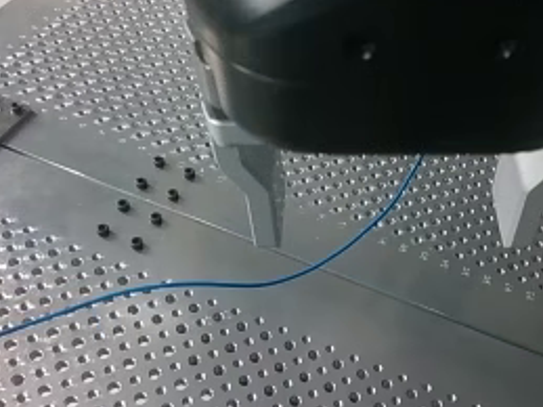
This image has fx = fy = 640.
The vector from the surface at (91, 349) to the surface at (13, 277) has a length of 88 mm.
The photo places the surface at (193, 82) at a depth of 682 mm.
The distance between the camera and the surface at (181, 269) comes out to 527 mm.
